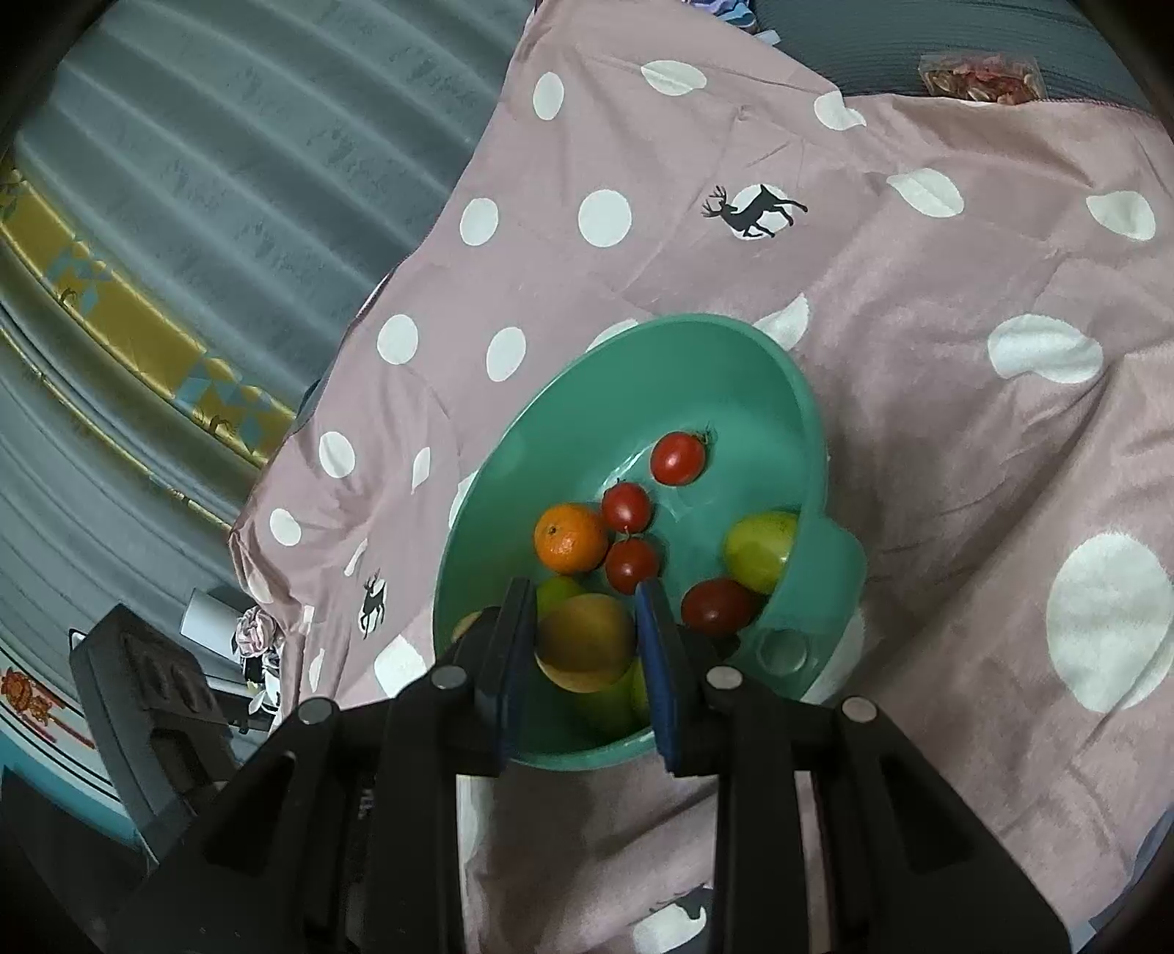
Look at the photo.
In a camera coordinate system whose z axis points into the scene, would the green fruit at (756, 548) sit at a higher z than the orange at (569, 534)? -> No
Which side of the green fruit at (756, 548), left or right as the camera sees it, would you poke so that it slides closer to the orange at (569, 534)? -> Right
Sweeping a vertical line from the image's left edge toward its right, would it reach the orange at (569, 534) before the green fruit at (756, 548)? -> Yes
